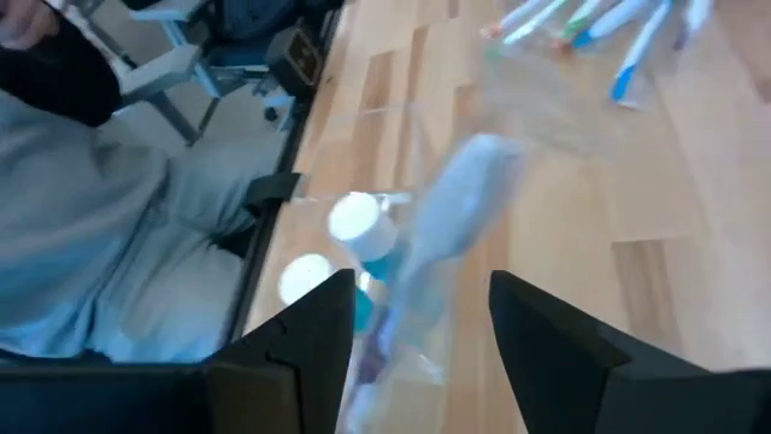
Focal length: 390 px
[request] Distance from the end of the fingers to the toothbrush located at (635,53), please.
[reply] 24.7 centimeters
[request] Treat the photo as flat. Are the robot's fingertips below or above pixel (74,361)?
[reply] above
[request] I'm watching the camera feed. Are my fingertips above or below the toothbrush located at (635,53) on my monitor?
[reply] below
